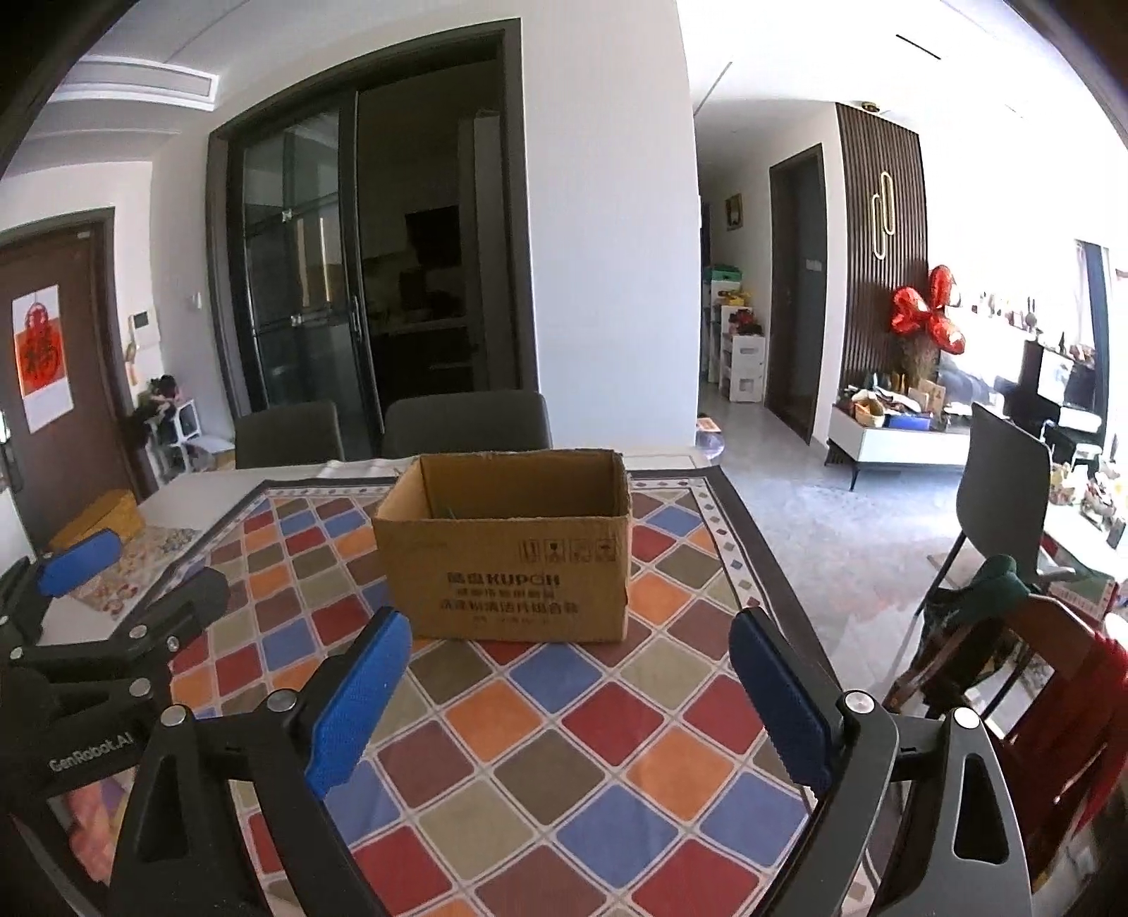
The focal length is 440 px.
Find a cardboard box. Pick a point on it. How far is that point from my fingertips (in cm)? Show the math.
Where the fingertips would meet: pixel (574, 605), depth ≈ 12.9 cm
Cardboard box: pixel (495, 546), depth ≈ 35.9 cm
Ahead = object depth - fingertip depth = 35.9 - 12.9 = 23.0 cm
Right of the fingertips ≈ -6.4 cm
Down from the fingertips ≈ 1.5 cm
Straight-line distance = sqrt(ahead^2 + right^2 + down^2) = sqrt(23.0^2 + (-6.4)^2 + 1.5^2) = 23.9 cm
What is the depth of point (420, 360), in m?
2.979
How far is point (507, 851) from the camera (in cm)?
22.7
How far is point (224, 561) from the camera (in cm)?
54.3
